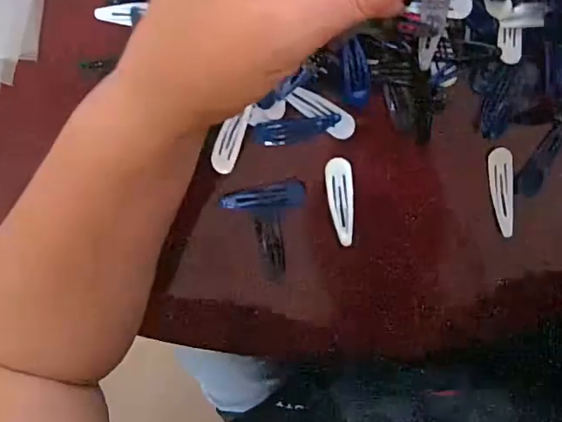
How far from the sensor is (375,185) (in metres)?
0.28

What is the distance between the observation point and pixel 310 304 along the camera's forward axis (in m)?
0.31

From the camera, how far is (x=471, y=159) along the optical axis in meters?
0.27

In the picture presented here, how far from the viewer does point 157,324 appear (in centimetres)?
34.5

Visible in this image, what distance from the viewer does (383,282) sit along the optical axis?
0.975ft

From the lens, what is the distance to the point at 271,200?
289mm

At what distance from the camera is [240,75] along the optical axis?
0.17 meters

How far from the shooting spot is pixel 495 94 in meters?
0.26
